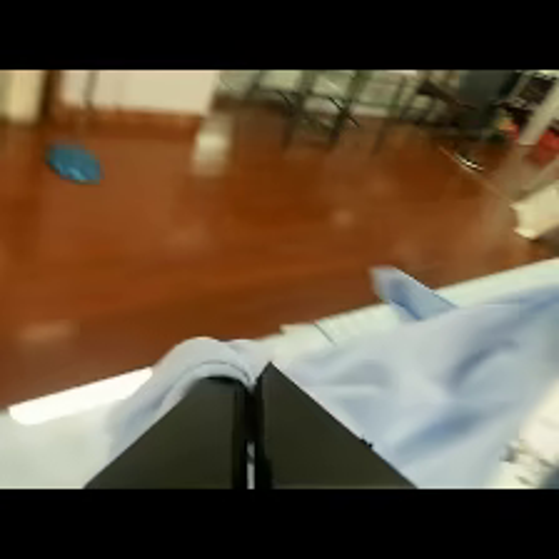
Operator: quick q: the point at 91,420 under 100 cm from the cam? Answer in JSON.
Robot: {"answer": true}
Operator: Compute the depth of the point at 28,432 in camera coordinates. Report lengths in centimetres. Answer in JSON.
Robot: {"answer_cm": 76.4}
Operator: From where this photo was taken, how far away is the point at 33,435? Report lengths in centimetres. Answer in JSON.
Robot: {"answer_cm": 76.3}
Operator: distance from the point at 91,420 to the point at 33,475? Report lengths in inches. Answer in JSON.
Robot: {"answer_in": 4.3}
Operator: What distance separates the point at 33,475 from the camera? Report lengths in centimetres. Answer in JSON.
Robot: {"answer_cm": 72.6}
